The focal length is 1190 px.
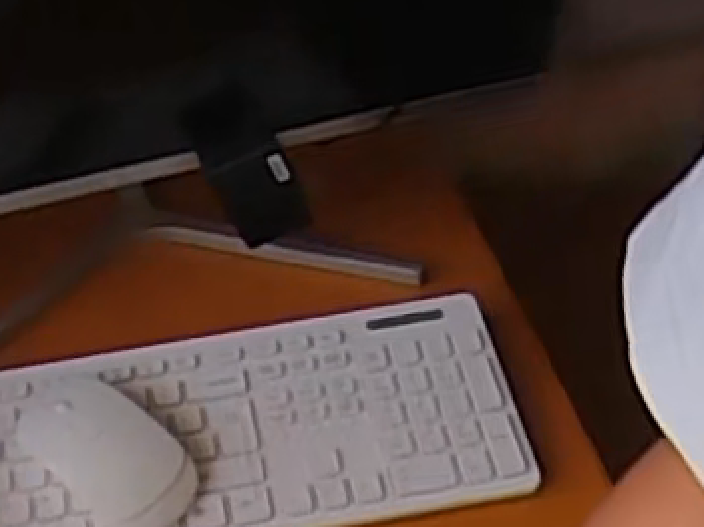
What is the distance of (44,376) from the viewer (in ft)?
2.250

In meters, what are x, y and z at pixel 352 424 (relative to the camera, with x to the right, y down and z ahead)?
(0.000, 0.090, 0.676)

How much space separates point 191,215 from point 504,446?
26.1cm

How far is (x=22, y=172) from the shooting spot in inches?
30.62

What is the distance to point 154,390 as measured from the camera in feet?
2.241

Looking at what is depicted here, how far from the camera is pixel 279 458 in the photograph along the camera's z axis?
66.6 cm

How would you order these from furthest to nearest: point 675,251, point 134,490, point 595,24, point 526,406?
1. point 595,24
2. point 526,406
3. point 134,490
4. point 675,251

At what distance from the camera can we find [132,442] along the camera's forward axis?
643mm

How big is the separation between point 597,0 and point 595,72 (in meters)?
0.102

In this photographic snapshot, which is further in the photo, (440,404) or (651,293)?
(440,404)

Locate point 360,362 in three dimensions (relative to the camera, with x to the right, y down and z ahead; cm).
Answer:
(0.5, 5.8, 70.0)

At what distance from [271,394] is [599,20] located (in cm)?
86.3

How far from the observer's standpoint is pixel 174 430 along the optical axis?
67.3 cm

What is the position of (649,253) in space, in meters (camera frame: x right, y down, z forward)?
(0.099, -0.004, 0.410)

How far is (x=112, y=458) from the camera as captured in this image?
2.099ft

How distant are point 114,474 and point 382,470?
0.479 ft

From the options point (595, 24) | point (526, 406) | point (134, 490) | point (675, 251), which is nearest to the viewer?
point (675, 251)

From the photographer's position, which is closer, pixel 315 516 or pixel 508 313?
pixel 315 516

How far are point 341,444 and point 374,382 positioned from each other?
0.142ft

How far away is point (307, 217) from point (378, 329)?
84 mm

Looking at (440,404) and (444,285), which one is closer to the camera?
(440,404)

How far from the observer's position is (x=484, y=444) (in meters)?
0.671

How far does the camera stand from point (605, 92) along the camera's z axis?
131.4cm
